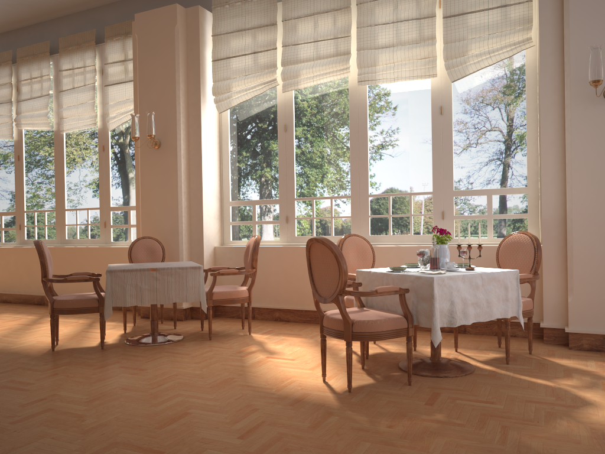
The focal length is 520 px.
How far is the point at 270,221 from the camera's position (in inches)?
228

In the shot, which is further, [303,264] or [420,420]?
[303,264]

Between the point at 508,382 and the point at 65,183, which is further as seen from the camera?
the point at 65,183

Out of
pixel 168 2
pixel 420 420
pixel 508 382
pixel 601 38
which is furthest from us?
pixel 168 2

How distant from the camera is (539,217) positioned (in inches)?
182

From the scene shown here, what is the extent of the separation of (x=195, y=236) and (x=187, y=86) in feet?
5.47

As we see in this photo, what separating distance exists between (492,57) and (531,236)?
1.65 metres

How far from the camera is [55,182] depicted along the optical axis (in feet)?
23.8

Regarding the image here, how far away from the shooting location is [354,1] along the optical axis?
5.33m

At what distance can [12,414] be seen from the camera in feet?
9.33

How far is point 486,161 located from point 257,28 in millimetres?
2769

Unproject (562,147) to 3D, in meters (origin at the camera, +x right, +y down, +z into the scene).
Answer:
(2.09, -0.69, 4.21)

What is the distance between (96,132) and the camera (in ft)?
22.7

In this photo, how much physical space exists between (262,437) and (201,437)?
0.28 m

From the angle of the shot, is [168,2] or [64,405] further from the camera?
[168,2]

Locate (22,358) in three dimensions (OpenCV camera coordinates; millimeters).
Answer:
(-2200, 984, 4120)

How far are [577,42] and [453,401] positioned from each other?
115 inches

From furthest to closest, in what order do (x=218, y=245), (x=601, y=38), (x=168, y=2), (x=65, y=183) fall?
(x=65, y=183), (x=168, y=2), (x=218, y=245), (x=601, y=38)

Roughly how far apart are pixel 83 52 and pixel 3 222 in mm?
2811

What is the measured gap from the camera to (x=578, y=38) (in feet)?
13.2

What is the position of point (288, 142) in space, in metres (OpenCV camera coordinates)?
(-0.16, -0.98, 5.68)

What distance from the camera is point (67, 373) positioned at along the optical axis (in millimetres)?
3657

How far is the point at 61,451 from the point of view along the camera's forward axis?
2345 millimetres
